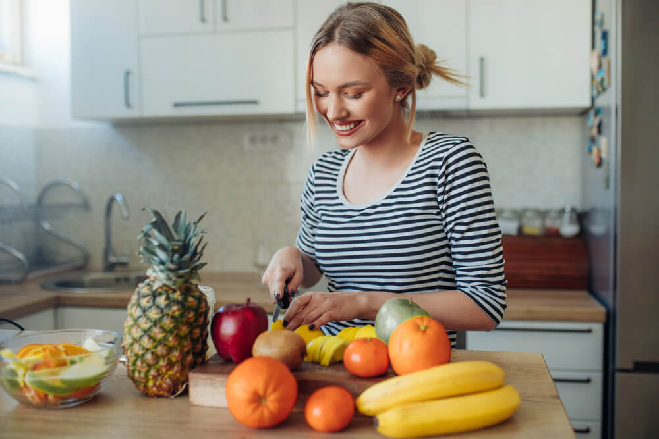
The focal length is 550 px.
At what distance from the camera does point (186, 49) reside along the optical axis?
7.91 feet

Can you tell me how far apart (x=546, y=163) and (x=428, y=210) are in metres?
1.56

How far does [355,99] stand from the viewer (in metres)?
1.13

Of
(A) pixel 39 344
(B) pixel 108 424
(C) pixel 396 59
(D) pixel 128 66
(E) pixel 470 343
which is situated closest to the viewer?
(B) pixel 108 424

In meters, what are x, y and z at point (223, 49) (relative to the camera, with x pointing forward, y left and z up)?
(2.38, 0.46, 0.74)

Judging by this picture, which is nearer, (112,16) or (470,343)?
(470,343)

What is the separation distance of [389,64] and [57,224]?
2.38 metres

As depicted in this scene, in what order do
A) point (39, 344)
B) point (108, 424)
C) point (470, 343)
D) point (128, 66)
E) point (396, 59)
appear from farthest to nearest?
point (128, 66)
point (470, 343)
point (396, 59)
point (39, 344)
point (108, 424)

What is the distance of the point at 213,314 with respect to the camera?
0.95m

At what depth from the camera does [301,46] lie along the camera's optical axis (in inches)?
91.4

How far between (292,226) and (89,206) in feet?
3.57

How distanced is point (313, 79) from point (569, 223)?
5.37 ft

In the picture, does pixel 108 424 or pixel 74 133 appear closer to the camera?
pixel 108 424

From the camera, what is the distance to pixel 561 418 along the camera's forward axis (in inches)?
29.2

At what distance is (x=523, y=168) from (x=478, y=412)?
6.56 ft

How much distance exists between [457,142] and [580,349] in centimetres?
123

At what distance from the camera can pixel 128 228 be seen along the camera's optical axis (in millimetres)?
2840

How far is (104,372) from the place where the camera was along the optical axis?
0.82 metres

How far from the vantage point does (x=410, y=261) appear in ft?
3.92

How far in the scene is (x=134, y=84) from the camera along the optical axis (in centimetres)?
247

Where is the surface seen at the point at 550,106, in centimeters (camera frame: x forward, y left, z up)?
(221, -89, 45)

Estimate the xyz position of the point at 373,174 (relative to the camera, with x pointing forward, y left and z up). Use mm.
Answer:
(1289, -102, 105)

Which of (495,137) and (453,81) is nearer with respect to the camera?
(453,81)
